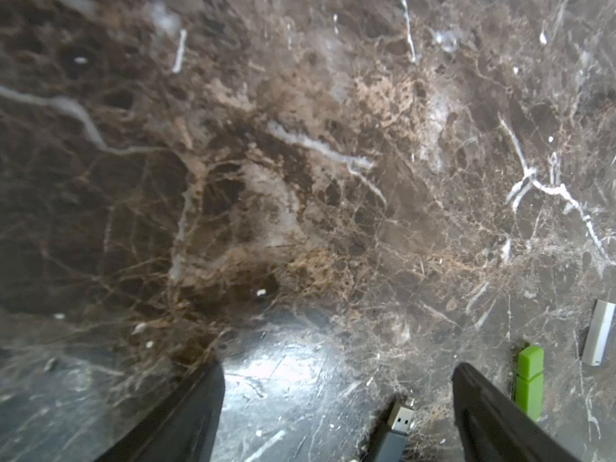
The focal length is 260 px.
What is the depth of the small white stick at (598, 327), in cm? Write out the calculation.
Real size ≈ 5.6 cm
Edges: (589, 365), (606, 301)
Apparent size = √((606 − 589)² + (365 − 301)²) = 66 px
Depth = focal length × real size / apparent size = 260 × 5.6 / 66 = 22.1 cm
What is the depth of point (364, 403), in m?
0.132
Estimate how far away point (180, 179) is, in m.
0.085
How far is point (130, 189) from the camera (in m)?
0.080
